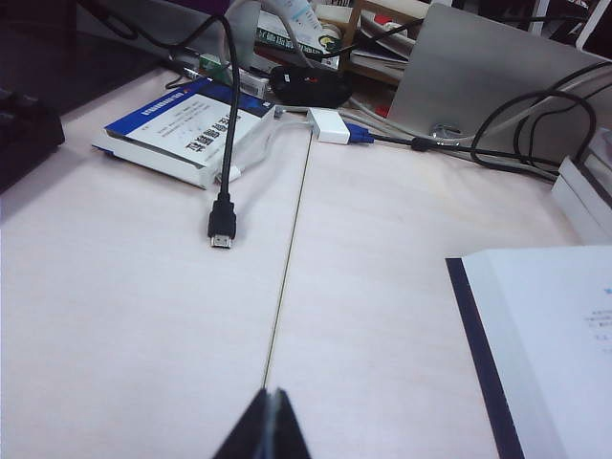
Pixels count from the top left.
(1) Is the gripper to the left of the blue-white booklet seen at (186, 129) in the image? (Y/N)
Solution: N
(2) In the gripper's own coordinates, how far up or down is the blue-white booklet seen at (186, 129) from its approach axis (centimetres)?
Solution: For the arm to point straight at the blue-white booklet seen at (186, 129), its up/down shift in the gripper frame is 3.3 cm down.
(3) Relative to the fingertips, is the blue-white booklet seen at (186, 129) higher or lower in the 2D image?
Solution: The blue-white booklet seen at (186, 129) is higher in the 2D image.
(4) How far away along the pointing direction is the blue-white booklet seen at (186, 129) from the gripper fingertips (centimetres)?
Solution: The fingertips would draw even with the blue-white booklet seen at (186, 129) after a forward move of 32.8 cm.
